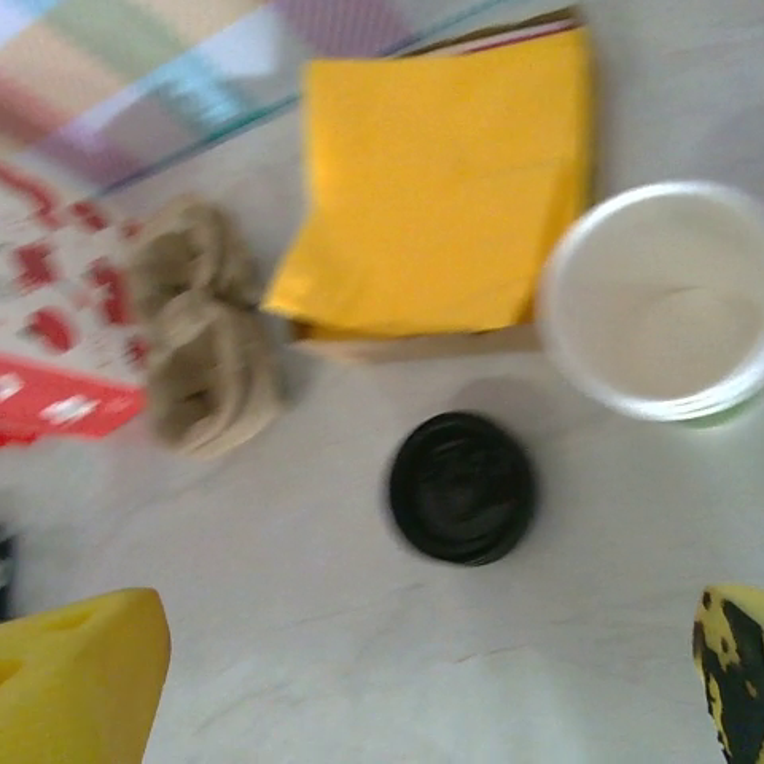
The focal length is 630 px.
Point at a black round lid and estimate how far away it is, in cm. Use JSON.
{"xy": [460, 484], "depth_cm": 38.5}
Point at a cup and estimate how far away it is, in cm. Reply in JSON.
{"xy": [672, 287], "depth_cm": 31.2}
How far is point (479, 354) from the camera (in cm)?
42.1
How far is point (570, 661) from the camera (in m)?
0.36
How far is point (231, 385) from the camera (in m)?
0.43
